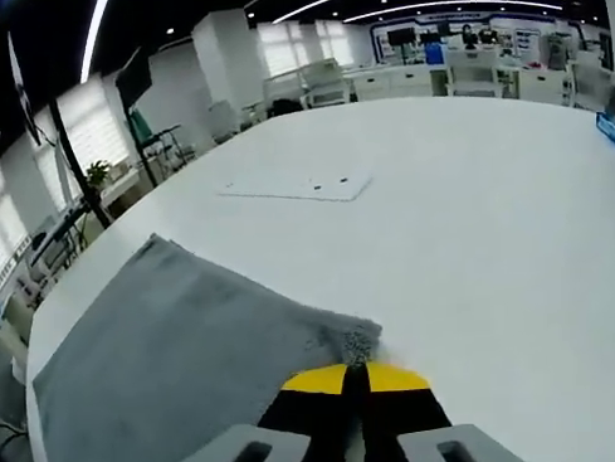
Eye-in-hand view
[INFO] the spot at pixel 487,307 camera range (centimeters): 12.9
[INFO] the spot at pixel 567,248 camera range (centimeters): 12.9
[INFO] the spot at pixel 296,24 depth estimate (centimeters): 501.2
[INFO] distance camera to the spot at pixel 276,83 (centimeters): 267.3
